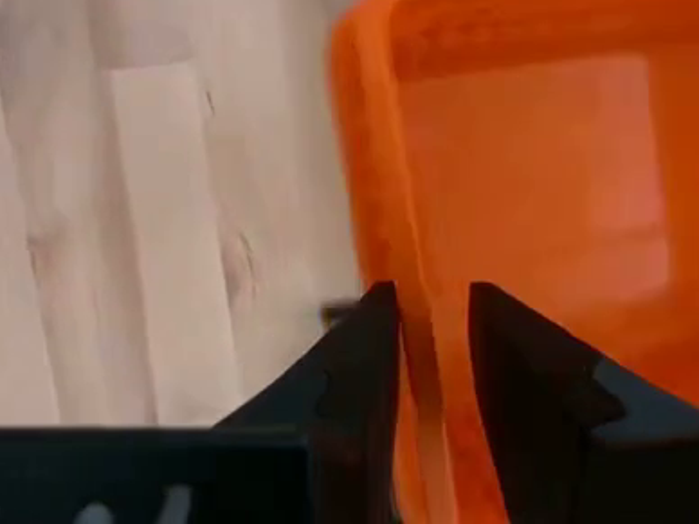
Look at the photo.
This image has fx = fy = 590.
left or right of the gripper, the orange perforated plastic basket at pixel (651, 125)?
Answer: Right
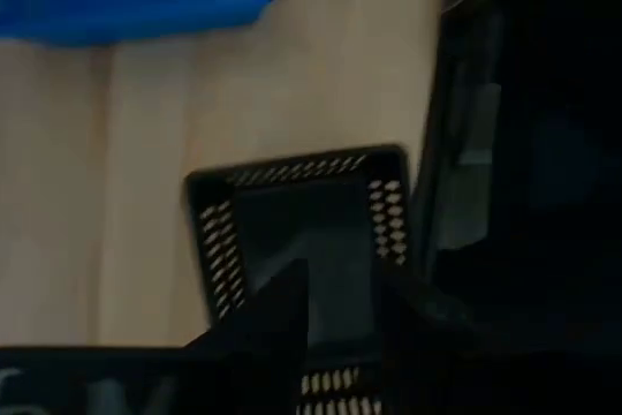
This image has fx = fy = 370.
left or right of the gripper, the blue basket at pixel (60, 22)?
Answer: Left
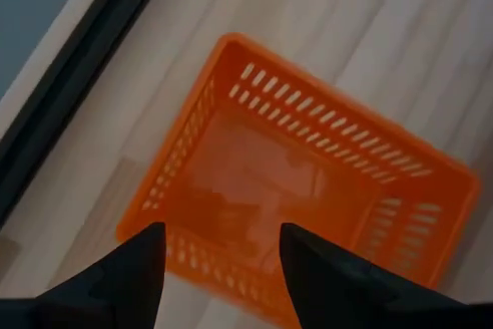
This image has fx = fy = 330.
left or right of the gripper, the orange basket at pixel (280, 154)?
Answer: Right
